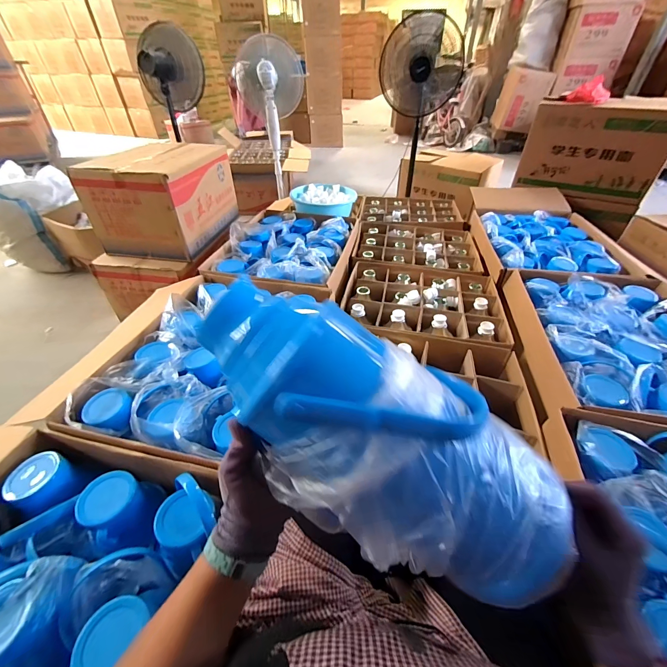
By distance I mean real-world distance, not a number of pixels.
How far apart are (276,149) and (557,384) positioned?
7.597ft

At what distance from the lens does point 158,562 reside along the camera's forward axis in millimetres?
601

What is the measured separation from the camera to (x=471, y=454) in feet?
0.902

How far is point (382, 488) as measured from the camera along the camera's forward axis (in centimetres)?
26.3

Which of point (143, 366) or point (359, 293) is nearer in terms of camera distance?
point (143, 366)

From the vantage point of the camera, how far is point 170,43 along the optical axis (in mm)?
1861

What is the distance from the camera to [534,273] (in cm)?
120.2

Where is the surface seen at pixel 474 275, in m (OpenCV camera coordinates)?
(0.609, -0.248, 1.347)

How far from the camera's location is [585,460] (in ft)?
2.217

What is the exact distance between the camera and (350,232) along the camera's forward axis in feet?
5.050

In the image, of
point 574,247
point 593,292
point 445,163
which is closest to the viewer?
point 593,292

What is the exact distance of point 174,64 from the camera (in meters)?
1.935

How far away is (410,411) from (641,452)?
2.496 feet

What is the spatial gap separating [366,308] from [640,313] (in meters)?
0.922

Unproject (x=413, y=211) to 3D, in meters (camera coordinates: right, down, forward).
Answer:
(0.497, -0.763, 1.953)

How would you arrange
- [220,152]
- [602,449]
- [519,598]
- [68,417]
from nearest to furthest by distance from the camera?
1. [519,598]
2. [602,449]
3. [68,417]
4. [220,152]

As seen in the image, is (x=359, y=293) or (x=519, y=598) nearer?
(x=519, y=598)

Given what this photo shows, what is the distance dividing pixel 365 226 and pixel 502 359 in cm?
111.2

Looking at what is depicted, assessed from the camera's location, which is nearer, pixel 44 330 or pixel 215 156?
pixel 215 156

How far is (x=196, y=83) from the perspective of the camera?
201.7 cm

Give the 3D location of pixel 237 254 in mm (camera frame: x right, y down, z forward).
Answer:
(-413, -342, 1353)

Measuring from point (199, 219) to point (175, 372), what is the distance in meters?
0.906

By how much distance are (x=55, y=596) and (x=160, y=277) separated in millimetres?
1175
